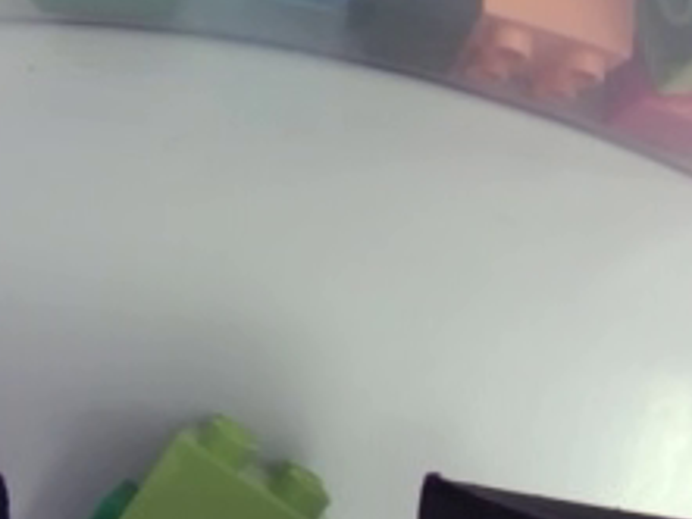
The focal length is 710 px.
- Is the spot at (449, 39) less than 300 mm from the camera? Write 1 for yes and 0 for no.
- 1
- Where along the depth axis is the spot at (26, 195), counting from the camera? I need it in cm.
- Roughly 14.5 cm
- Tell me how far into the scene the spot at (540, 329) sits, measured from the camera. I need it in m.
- Roughly 0.151 m
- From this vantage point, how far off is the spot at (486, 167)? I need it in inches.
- Roughly 6.1 in
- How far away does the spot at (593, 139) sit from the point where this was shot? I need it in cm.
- Roughly 15.9 cm
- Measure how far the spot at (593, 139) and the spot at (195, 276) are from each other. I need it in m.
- Roughly 0.096 m
